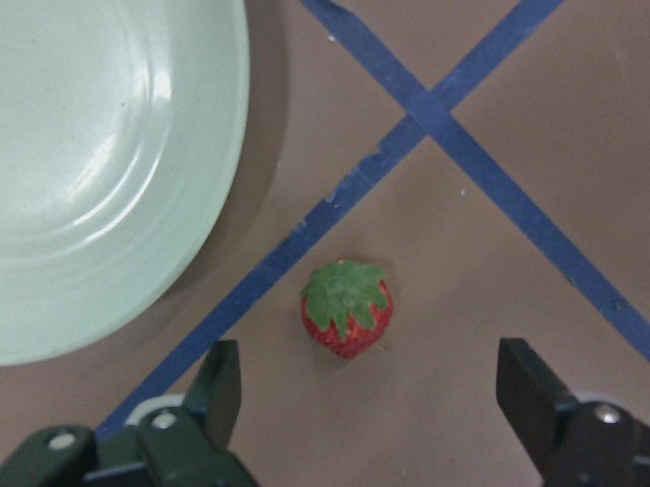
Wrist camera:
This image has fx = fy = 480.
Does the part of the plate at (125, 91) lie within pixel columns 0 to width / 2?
yes
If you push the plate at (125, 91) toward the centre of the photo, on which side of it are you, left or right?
left
